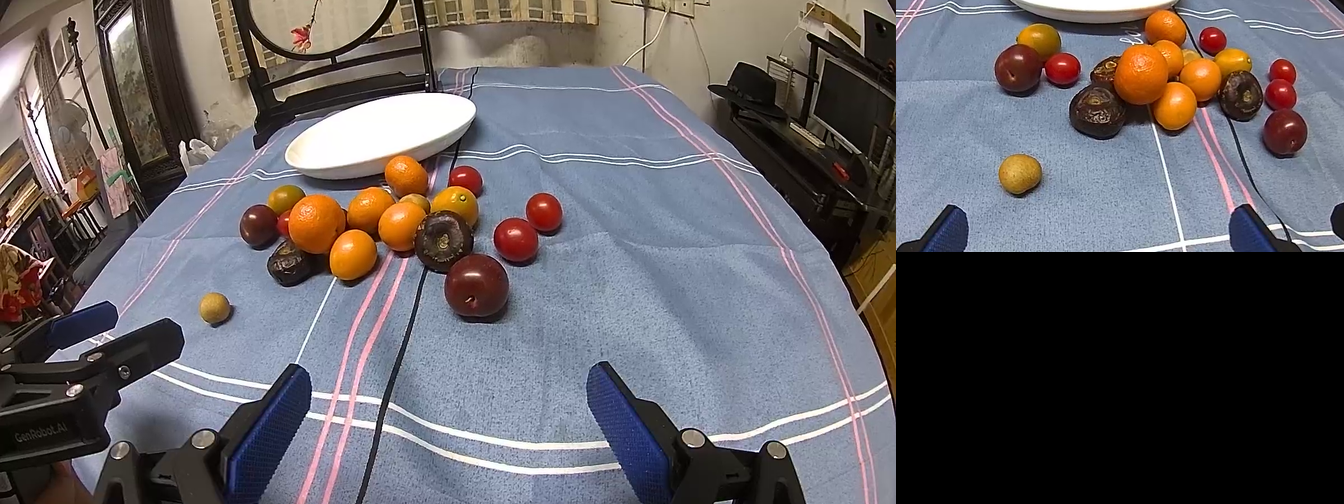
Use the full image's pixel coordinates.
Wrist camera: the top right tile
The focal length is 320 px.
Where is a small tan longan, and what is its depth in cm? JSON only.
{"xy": [1020, 174], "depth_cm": 19.5}
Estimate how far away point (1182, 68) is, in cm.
27.3
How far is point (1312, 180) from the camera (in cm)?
22.4
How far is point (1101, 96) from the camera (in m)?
0.244
